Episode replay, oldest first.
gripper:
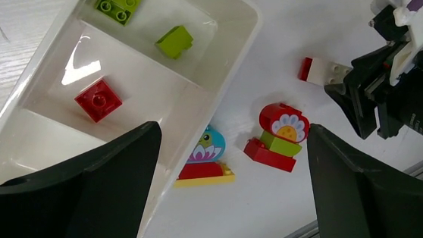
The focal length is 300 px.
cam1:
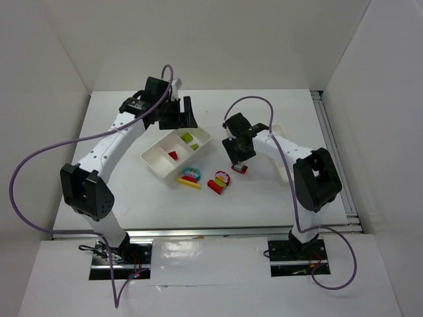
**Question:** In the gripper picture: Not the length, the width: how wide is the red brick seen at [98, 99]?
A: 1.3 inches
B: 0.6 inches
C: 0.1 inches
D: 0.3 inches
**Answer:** A

